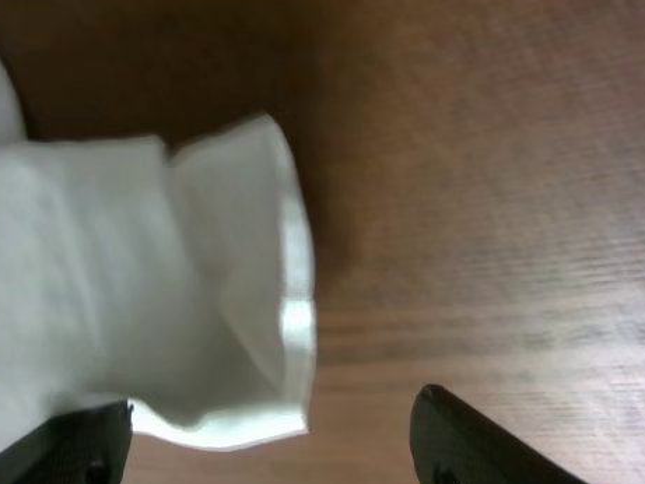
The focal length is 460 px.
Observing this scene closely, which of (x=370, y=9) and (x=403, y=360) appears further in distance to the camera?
(x=403, y=360)

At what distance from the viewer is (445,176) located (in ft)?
0.38

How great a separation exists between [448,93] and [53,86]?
0.11 meters

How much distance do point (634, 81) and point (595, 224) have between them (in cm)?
3.2

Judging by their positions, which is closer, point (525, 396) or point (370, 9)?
point (370, 9)

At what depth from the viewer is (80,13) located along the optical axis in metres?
0.11

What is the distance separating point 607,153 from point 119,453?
0.12m

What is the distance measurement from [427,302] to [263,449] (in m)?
0.08

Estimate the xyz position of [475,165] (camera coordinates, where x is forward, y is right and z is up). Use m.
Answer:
(0.115, 0.036, 0.018)

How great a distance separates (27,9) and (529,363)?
0.555 feet

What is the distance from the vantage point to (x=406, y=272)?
0.13m

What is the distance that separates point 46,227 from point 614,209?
0.15m

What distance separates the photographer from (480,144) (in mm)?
113

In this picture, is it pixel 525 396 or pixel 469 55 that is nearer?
pixel 469 55

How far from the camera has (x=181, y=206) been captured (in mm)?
122

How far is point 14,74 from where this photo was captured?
122 mm

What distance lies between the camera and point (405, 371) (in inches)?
5.38

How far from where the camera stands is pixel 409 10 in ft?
0.34

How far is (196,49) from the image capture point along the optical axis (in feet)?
0.37

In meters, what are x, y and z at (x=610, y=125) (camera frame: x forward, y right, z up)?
(0.108, 0.064, 0.026)

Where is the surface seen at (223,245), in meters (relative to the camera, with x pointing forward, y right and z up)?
(0.124, -0.028, -0.001)
